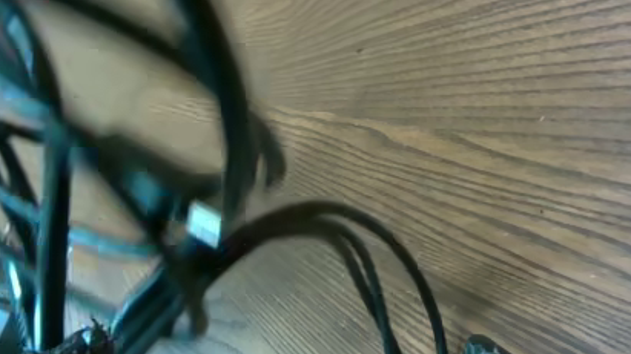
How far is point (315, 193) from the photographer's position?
351mm

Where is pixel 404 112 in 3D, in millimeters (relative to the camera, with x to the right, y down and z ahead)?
(54, -40, 311)

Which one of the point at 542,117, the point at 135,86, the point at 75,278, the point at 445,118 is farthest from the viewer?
the point at 135,86

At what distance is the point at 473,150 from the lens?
258 millimetres

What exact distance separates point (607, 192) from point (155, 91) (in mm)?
746

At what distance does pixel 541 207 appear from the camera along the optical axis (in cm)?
21.8

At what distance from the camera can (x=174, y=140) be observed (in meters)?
0.646

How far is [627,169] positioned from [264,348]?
234 millimetres

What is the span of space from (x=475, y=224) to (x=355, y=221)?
8.5cm

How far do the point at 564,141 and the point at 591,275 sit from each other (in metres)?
0.060

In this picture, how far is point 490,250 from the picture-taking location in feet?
0.752

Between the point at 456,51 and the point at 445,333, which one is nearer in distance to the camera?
the point at 445,333

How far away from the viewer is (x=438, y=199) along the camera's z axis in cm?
26.4

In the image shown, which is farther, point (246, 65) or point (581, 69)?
point (246, 65)

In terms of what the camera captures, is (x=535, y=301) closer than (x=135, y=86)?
Yes

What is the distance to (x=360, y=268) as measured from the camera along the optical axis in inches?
11.37

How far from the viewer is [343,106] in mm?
367

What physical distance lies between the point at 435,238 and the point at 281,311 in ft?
0.414

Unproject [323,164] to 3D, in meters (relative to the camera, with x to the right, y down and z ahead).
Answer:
(0.005, -0.009, 0.358)

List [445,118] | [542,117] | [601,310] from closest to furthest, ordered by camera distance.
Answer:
[601,310] < [542,117] < [445,118]

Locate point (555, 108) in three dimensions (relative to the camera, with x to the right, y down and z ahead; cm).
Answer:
(10.8, -3.1, 23.1)

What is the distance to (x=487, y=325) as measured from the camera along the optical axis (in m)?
0.216
